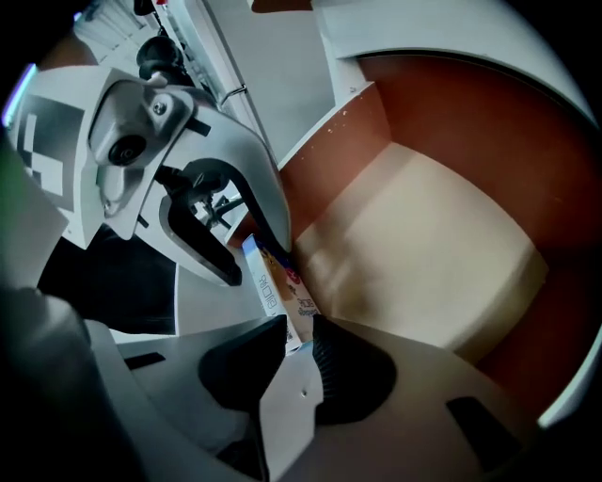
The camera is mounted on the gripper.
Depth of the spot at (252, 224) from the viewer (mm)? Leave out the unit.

144

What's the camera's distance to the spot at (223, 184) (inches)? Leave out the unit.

26.3

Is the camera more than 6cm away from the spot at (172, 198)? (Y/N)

Y

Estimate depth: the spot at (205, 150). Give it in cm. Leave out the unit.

6.2

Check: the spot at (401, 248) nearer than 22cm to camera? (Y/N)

Y

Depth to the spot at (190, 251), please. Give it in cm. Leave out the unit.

9.0

